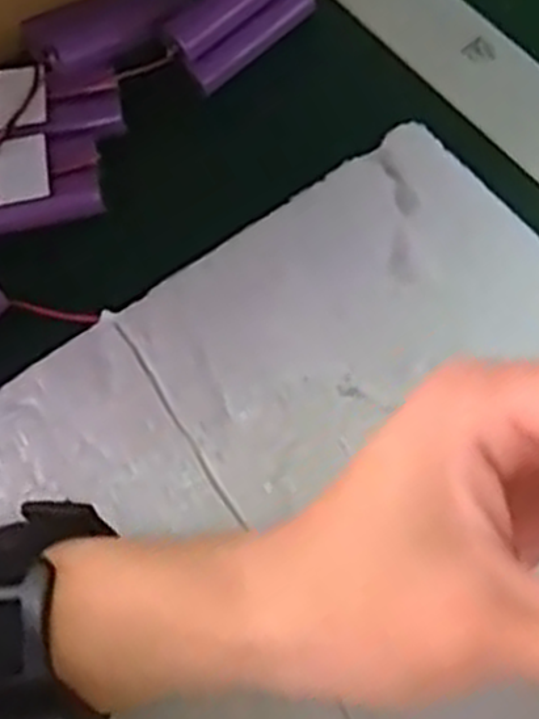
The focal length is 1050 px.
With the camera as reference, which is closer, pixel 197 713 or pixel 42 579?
pixel 42 579

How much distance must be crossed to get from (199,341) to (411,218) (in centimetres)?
9.0

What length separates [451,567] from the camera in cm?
22.5

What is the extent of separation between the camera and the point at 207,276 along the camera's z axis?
386 mm

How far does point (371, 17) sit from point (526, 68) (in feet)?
0.227

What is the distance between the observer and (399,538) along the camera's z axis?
23.3 cm

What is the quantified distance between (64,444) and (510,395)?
183mm

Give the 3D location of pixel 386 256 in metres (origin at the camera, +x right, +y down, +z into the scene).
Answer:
(0.042, -0.038, 0.376)

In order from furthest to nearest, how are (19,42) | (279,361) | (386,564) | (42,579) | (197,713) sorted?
1. (19,42)
2. (279,361)
3. (197,713)
4. (42,579)
5. (386,564)

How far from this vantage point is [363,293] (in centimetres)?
37.1

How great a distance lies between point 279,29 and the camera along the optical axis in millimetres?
438

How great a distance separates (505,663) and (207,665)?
75mm

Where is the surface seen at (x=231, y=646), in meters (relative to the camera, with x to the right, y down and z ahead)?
(-0.008, 0.066, 0.252)

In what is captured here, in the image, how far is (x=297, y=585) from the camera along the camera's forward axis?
0.247 meters

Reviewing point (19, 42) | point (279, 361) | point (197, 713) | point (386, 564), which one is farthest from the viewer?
point (19, 42)

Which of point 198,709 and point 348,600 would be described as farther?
point 198,709

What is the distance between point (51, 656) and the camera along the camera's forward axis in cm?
27.2

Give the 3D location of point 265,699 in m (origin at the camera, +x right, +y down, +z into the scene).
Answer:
(-0.001, 0.098, 0.314)

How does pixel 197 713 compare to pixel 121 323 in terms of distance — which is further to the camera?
pixel 121 323

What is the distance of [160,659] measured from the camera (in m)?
0.260

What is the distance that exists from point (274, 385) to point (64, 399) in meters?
0.073

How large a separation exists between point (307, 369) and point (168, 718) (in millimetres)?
118

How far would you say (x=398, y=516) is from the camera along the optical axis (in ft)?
0.765
